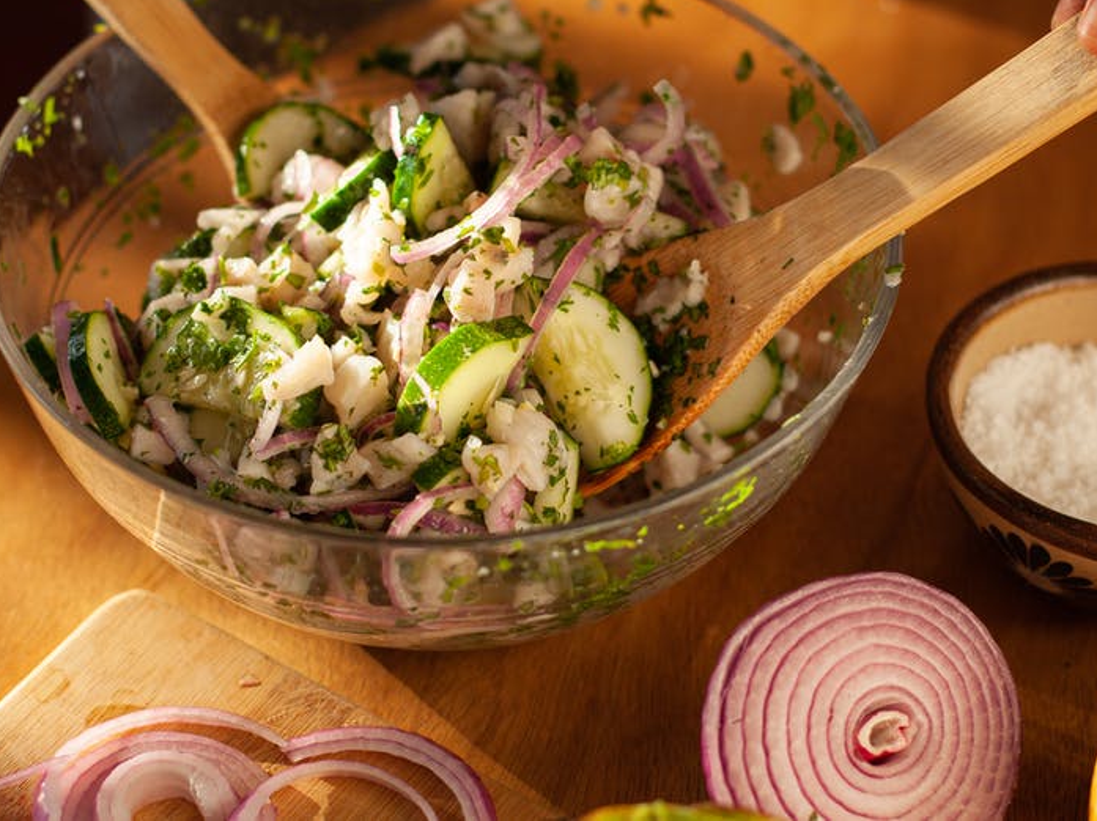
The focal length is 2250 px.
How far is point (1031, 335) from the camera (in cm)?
61.2
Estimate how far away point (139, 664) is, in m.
0.558
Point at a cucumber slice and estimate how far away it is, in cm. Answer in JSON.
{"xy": [595, 376], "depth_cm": 55.7}
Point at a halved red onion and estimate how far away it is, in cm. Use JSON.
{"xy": [861, 705], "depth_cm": 52.9}
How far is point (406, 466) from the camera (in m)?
0.534
